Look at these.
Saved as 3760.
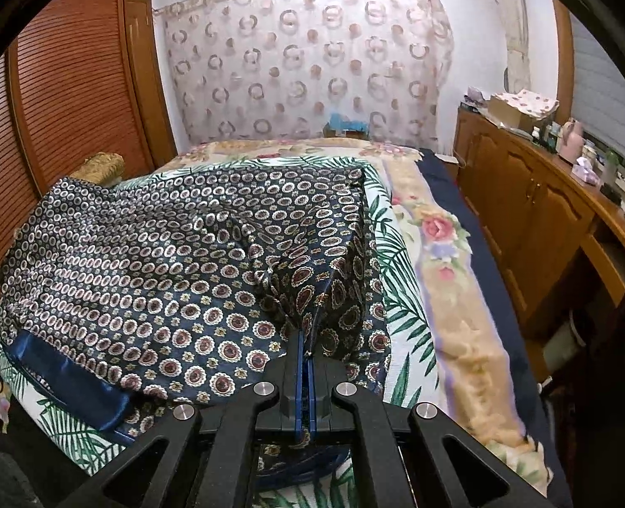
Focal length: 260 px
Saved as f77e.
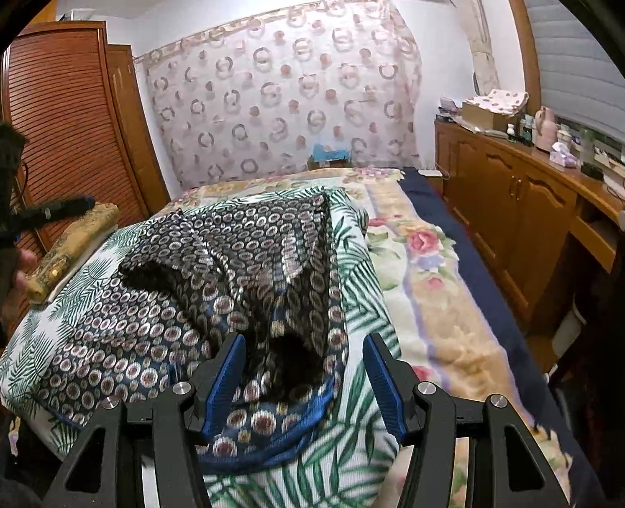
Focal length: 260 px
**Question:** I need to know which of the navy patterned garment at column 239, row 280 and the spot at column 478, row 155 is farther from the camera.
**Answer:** The spot at column 478, row 155

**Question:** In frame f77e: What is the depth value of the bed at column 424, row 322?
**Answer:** 51.8 centimetres

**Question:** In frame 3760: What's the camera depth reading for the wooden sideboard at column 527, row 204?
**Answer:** 92.9 centimetres

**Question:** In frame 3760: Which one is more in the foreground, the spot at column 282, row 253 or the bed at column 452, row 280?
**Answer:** The spot at column 282, row 253

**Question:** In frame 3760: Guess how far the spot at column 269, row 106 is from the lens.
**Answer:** 183.8 centimetres

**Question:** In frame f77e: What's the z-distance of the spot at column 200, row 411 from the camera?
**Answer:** 6.5 centimetres

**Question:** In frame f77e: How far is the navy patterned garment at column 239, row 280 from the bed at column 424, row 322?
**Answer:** 43.1 centimetres

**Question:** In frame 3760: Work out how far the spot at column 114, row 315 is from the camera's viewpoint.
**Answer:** 17.1 centimetres

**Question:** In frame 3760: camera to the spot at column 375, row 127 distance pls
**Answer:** 181.7 centimetres

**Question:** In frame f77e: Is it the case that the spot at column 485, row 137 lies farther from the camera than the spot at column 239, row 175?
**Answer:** No

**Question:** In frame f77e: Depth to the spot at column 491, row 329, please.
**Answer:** 46.5 centimetres

